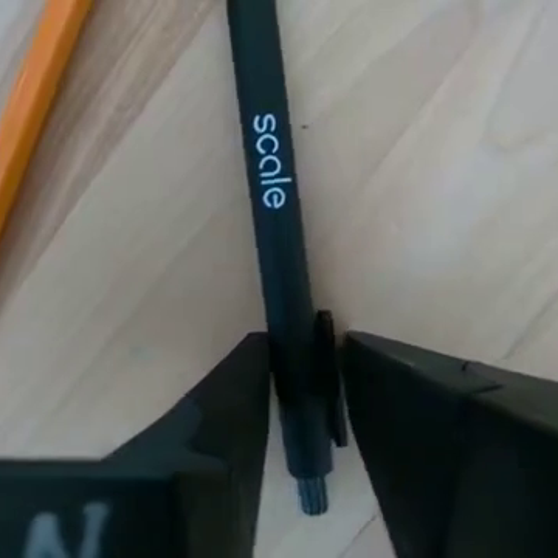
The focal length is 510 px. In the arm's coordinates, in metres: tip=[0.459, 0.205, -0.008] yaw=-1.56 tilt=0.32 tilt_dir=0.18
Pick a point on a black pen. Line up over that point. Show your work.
Black pen: at (273, 233)
Going straight down, the gripper lands at: (310, 363)
Offset right in the image ≈ -0.008 m
Offset up in the image ≈ 0.027 m
Image right, in the arm's axes = (cos(yaw), sin(yaw)) = (cos(-1.56), sin(-1.56)) = (0.011, -1.000)
Image up, in the arm's axes = (-sin(yaw), cos(yaw)) = (1.000, 0.011)
Move = offset right * image right + offset up * image up = -0.008 * (0.011, -1.000) + 0.027 * (1.000, 0.011) = (0.027, 0.008) m
Goal = tip + move = (0.459, 0.205) + (0.027, 0.008) = (0.486, 0.213) m
Length of the move = sqrt(0.027^2 + 0.008^2) = 0.028 m
Lined up already (within 0.02 m)? 0.028 >= 0.02, so no
